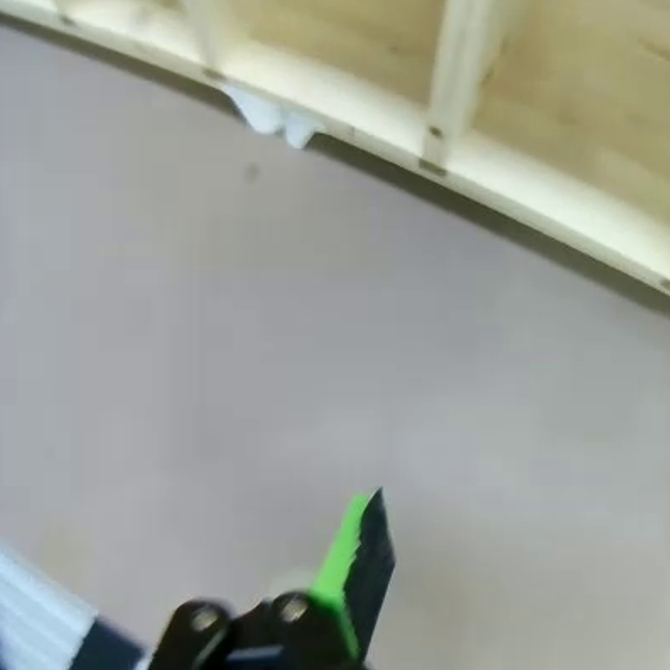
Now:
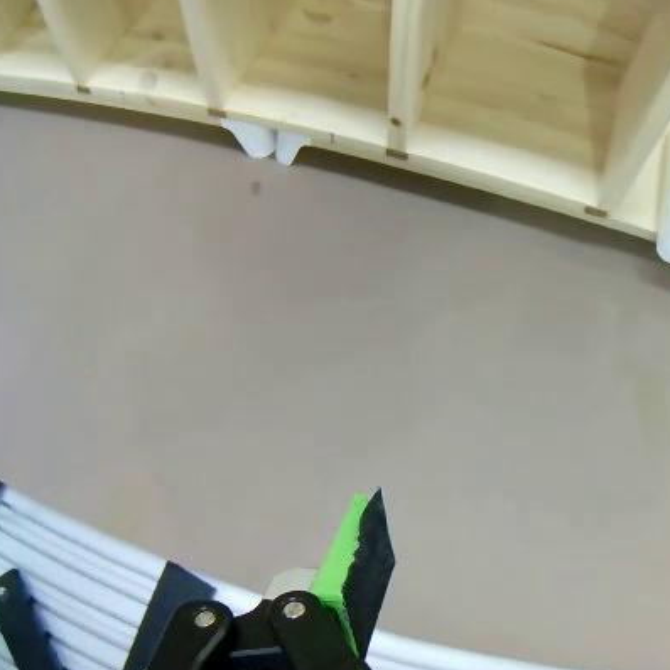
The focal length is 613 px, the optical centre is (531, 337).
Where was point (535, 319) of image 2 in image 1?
[573, 404]
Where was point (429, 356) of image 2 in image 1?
[435, 435]
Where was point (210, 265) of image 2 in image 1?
[183, 269]
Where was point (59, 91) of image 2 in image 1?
[40, 16]
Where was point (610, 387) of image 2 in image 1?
[646, 501]
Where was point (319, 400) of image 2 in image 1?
[293, 470]
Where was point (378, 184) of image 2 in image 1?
[407, 193]
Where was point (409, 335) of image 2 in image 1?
[414, 402]
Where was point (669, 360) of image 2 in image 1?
out of view
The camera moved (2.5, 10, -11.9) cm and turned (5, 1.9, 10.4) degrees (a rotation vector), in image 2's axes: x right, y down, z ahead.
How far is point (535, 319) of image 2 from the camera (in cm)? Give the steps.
In image 1: (573, 404)
Lens distortion: small
Without the rotation = (573, 404) rotated by (-5, -1.9, -10.4) degrees = (570, 451)
Parallax in y = 451 − 319 = 132 px
Pixels from centre = 451 − 337 = 114 px
Depth = (focal length × move down − pixels from centre × move ahead) ÷ parallax = (613 × 10 − 114 × (-11.9)) ÷ 132 = (6130 − (-1356.6)) ÷ 132 = 7486.6 ÷ 132 = 56.7 cm
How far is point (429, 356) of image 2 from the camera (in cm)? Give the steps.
In image 1: (435, 435)
Lens distortion: small
Without the rotation = (435, 435) rotated by (-5, -1.9, -10.4) degrees = (437, 509)
Parallax in y = 509 − 356 = 153 px
Pixels from centre = 509 − 337 = 172 px
Depth = (focal length × move down − pixels from centre × move ahead) ÷ parallax = (613 × 10 − 172 × (-11.9)) ÷ 153 = (6130 − (-2046.8)) ÷ 153 = 8176.8 ÷ 153 = 53.4 cm
